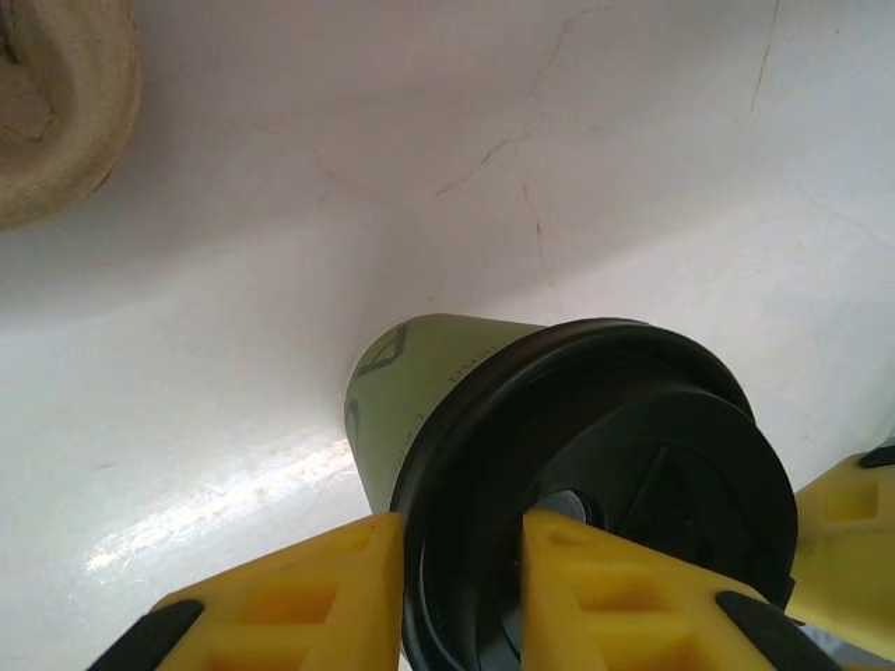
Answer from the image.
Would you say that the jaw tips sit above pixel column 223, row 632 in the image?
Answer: yes
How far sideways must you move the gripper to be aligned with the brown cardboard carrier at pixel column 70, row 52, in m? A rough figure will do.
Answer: 0.08 left
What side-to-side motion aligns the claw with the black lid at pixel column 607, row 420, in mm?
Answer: 25 right
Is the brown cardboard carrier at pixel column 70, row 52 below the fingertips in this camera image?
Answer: no
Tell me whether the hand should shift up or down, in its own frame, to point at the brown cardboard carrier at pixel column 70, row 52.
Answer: up
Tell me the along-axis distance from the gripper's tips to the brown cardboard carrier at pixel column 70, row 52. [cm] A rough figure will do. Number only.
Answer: 6
